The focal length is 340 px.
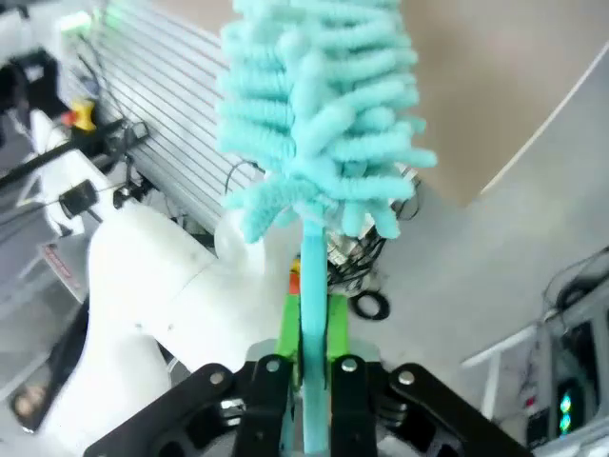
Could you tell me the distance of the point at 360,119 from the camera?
102mm

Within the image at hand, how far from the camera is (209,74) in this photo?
60.7cm

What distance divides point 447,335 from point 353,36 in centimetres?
171.0

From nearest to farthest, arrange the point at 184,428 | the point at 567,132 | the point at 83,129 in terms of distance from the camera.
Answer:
the point at 184,428, the point at 83,129, the point at 567,132

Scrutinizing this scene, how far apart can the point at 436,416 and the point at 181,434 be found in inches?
2.73

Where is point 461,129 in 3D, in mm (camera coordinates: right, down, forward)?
(167, -111, 329)

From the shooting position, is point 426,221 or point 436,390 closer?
point 436,390

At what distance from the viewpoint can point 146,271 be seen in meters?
0.301

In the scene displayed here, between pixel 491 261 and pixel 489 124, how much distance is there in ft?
3.725

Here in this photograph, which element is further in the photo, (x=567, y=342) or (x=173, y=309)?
(x=567, y=342)

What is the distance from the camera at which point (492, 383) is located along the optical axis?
1344mm

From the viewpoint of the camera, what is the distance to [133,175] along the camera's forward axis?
33.84 inches

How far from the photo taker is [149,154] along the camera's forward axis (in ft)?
2.646

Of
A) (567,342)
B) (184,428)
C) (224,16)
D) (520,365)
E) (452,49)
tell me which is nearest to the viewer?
(184,428)

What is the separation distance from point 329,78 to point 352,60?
11 mm

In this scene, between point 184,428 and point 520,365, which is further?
point 520,365

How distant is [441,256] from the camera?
137.1 centimetres

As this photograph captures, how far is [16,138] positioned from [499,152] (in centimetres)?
365.8

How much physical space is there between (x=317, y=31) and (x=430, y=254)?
140.3 centimetres

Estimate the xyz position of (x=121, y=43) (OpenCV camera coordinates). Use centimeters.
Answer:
(-44.3, -46.1, 65.8)

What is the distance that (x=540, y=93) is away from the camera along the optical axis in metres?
0.265

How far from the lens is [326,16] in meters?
0.098

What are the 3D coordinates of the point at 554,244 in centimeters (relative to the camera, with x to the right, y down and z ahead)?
(96.9, 3.9, 109.0)
